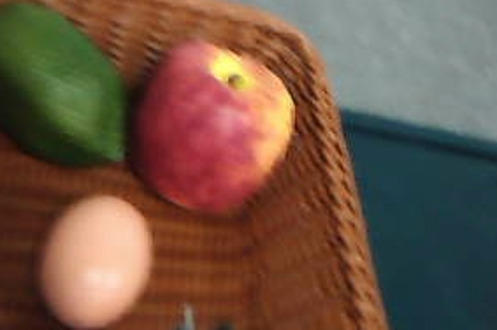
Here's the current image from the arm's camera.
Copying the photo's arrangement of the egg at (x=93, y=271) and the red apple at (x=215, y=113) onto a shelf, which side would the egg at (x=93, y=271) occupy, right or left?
left
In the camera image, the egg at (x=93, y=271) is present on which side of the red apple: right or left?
left
